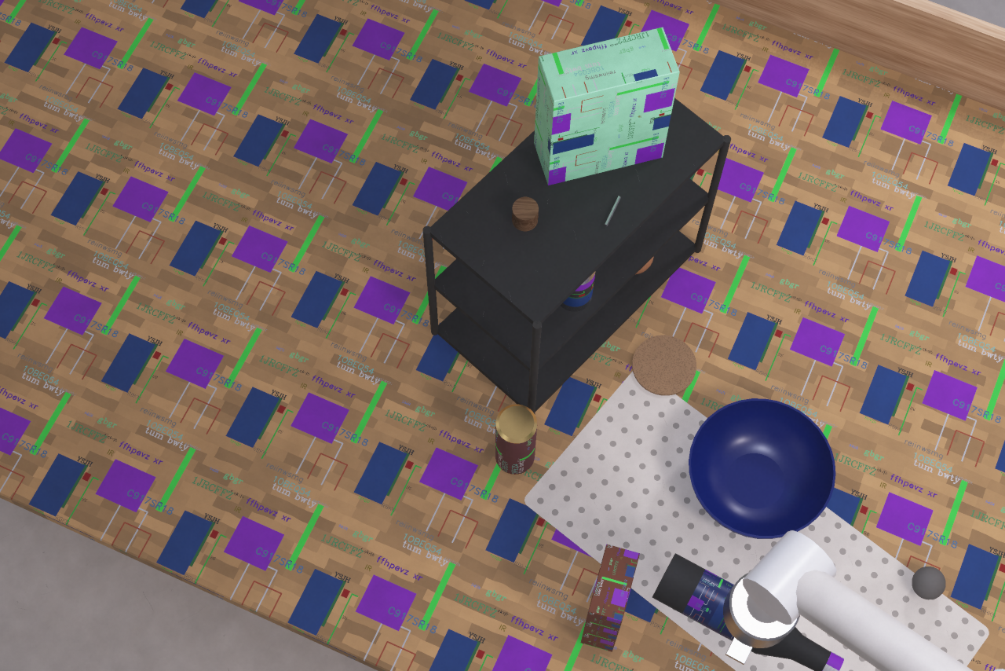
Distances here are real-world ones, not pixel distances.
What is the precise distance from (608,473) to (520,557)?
0.166 m

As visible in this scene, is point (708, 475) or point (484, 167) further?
point (484, 167)

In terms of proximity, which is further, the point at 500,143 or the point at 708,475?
the point at 500,143

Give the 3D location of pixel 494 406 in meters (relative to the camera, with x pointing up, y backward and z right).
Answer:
(-0.097, -2.222, -0.011)

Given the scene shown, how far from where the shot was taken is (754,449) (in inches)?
86.44

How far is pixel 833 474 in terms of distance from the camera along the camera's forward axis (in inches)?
83.59

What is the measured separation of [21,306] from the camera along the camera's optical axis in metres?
2.276

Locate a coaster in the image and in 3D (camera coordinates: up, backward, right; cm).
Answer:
(664, 365), at (-4.2, -224.3, 22.3)

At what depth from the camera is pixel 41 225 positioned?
7.628 feet

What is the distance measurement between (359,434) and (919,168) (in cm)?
90.0

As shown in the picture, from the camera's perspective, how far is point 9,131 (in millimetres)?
2385

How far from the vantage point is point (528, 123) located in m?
2.398

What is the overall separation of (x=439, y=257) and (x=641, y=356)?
321 mm

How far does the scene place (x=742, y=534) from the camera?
2.094m

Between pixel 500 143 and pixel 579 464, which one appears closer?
pixel 579 464

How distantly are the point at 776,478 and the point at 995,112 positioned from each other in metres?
0.676

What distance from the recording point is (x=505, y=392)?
2225 millimetres

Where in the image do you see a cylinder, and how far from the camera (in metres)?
(524, 214), 1.954 metres

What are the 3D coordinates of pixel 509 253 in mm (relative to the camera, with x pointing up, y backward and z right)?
(99, -1966, 8)
